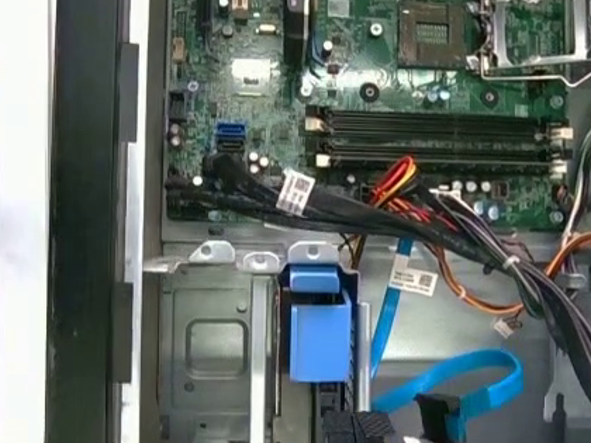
| pixel (4, 130) camera distance | 34.5 cm |
| dist pixel (170, 31) to pixel (203, 334) | 18.1 cm |
| the green motherboard at (405, 49) depth estimate | 33.6 cm |
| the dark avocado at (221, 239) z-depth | not in this picture |
